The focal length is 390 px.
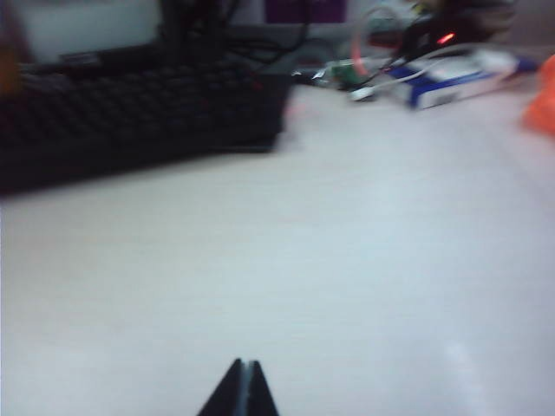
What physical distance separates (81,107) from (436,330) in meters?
0.37

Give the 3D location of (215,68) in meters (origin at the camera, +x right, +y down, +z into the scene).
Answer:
(-0.080, -0.163, 0.456)

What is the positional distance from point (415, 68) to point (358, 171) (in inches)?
9.58

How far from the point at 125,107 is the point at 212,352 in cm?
27.2

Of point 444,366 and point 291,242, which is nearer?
point 444,366

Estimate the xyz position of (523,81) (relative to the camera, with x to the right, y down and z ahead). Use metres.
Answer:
(0.328, -0.176, 0.544)

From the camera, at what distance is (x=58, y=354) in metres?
0.23

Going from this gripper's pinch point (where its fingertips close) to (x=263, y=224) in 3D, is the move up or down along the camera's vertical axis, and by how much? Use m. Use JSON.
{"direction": "up", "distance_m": 0.025}

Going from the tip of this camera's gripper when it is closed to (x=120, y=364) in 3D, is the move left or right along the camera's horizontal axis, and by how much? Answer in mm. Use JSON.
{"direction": "left", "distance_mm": 85}

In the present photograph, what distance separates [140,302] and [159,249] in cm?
5.0

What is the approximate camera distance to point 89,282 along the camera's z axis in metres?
0.28

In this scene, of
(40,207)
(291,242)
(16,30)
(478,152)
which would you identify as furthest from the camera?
(16,30)

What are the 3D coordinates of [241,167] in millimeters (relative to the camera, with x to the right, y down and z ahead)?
(-43, -41, 389)

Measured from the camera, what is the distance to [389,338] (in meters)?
0.23

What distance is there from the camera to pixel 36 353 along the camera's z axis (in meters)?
0.23

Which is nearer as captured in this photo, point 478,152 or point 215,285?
point 215,285

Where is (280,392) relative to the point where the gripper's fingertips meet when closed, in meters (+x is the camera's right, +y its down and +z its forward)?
(0.007, 0.060, 0.116)

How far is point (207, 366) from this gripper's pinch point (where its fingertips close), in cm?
14.3

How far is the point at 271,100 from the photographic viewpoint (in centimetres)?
41.8

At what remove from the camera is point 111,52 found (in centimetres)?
51.6

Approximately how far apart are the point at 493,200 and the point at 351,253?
5.65 inches

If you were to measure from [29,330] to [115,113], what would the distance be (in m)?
0.22

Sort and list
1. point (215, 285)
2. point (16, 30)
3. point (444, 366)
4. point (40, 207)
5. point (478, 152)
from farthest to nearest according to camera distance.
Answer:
1. point (16, 30)
2. point (478, 152)
3. point (40, 207)
4. point (215, 285)
5. point (444, 366)

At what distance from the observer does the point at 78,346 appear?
0.24 m

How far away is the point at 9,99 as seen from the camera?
15.97 inches

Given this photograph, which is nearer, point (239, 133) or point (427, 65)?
point (239, 133)

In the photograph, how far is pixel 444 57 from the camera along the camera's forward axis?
1.854 feet
